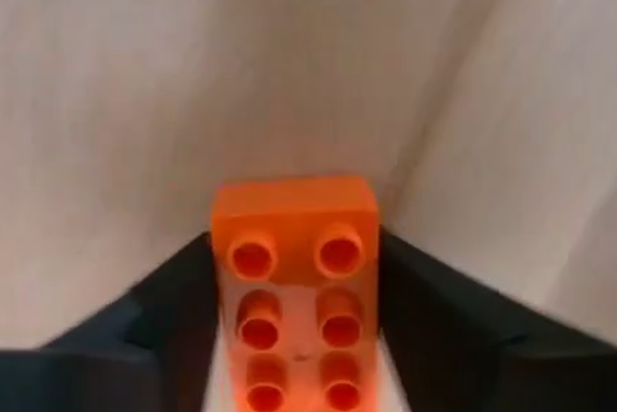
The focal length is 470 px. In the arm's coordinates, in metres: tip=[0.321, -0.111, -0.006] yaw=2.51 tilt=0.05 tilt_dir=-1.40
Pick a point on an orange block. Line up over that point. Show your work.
Orange block: at (293, 302)
Spot straight below the gripper: (293, 258)
Offset right in the image ~ -0.002 m
Offset up in the image ~ -0.001 m
Image right, in the arm's axes = (cos(yaw), sin(yaw)) = (cos(2.51), sin(2.51)) = (-0.807, 0.590)
Image up, in the arm's axes = (-sin(yaw), cos(yaw)) = (-0.590, -0.807)
Move = offset right * image right + offset up * image up = -0.002 * (-0.807, 0.590) + (-0.001) * (-0.590, -0.807) = (0.002, 0.000) m
New position = tip + move = (0.321, -0.111) + (0.002, 0.000) = (0.323, -0.111) m
Length of the move = sqrt(0.002**2 + 0.000**2) = 0.002 m
Lined up already (within 0.02 m)? 0.002 < 0.02, so yes
